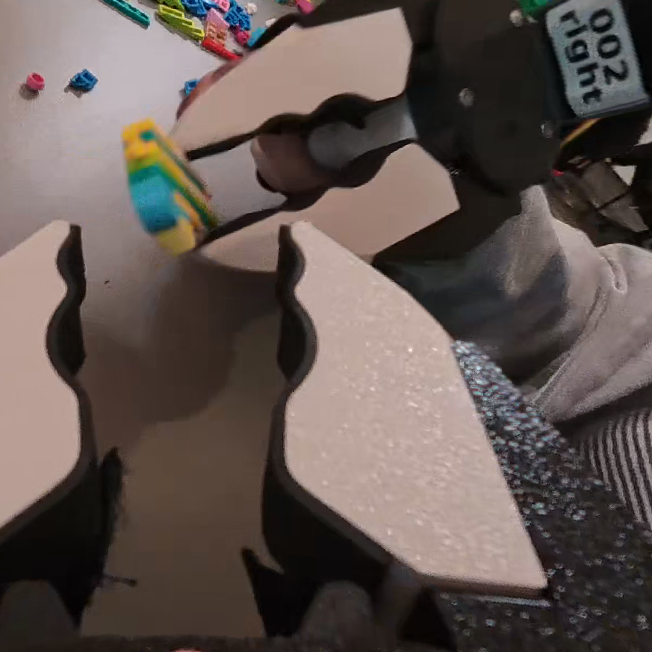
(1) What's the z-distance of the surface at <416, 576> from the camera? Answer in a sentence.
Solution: The surface at <416, 576> sits about 69 mm away.
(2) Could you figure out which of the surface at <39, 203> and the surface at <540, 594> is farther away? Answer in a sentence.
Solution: The surface at <39, 203> is the more distant one.
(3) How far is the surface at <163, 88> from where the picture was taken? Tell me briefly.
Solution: Maybe 298 mm.
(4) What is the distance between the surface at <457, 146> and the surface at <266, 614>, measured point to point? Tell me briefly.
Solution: 160 mm or so.
